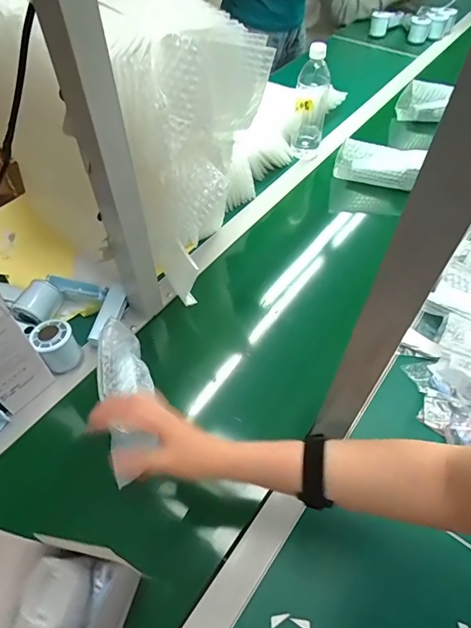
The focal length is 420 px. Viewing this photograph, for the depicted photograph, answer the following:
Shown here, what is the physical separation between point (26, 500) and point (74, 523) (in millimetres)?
90

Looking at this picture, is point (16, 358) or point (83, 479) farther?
point (83, 479)

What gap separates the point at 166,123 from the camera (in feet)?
1.476

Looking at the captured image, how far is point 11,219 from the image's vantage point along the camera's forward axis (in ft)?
2.465

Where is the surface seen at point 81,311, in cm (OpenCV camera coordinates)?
(-25.0, -0.4, 67.3)

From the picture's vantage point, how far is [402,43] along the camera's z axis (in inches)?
48.96

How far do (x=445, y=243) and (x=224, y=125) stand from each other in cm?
35.2

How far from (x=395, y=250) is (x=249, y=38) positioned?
30.7 centimetres

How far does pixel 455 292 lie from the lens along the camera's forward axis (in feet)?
2.067

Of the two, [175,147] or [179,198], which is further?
[179,198]

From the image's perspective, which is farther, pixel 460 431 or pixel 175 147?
pixel 460 431

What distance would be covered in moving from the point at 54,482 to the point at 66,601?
44.7cm

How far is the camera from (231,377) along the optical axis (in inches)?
43.21

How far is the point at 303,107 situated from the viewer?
84.6cm

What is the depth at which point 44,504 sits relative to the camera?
0.699 m

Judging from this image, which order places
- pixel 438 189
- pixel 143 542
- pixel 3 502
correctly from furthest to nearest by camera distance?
pixel 143 542
pixel 3 502
pixel 438 189

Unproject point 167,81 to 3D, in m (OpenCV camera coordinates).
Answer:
(-0.073, -0.248, 0.441)

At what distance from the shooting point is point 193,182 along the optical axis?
1.755 feet

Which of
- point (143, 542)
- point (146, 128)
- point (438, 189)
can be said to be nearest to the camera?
point (438, 189)

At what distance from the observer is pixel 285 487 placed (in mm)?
399

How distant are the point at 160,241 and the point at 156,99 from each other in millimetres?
200

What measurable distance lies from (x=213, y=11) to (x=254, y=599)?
679 mm

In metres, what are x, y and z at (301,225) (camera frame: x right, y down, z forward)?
(0.179, -0.240, 1.125)
